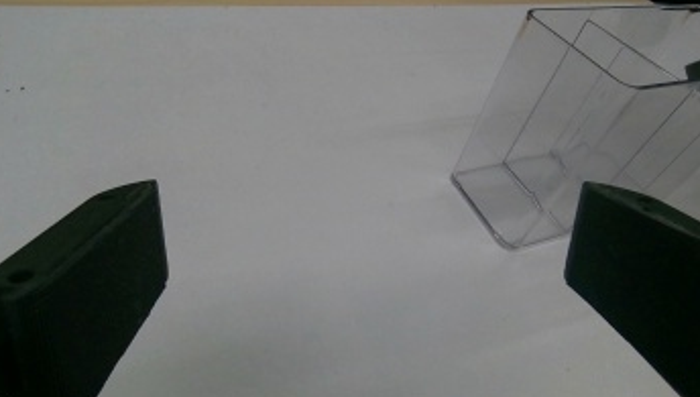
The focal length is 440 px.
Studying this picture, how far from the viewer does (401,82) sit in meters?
0.332

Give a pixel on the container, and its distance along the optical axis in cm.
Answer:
(591, 123), 17.9 cm

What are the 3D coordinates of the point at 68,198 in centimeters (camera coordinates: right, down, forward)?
(-13.8, 0.0, 21.1)

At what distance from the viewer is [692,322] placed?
7.5cm

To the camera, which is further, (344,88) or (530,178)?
(344,88)

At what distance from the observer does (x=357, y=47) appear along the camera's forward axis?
1.162 feet

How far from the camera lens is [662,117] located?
18.5 cm

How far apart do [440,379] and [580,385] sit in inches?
2.51

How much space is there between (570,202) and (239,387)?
176mm

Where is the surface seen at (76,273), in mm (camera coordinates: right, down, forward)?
(-39, 11, 62)

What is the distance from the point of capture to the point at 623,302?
0.291 feet

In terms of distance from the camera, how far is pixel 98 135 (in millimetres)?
243

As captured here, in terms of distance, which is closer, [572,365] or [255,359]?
[255,359]

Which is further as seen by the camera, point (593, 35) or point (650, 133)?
point (593, 35)

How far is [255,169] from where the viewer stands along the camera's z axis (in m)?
0.245

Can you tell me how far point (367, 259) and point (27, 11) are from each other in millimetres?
311

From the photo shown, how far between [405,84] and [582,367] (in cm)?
21.6

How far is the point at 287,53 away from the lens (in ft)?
1.086
